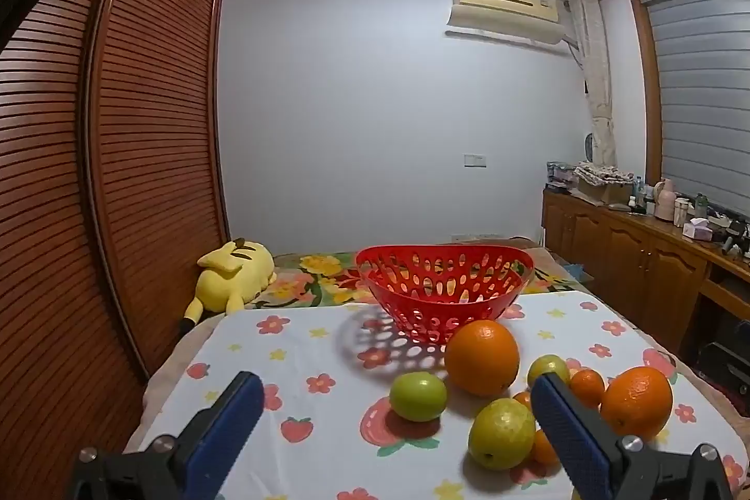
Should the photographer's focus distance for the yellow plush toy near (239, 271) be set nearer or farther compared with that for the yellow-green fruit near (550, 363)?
farther

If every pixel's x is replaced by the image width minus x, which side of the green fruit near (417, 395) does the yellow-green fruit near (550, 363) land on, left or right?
left

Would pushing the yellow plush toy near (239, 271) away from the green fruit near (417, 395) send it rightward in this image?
no

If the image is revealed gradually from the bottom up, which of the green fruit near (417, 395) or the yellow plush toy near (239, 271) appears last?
the yellow plush toy

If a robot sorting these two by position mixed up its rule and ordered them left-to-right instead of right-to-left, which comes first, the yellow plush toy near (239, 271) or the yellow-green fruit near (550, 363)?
the yellow plush toy

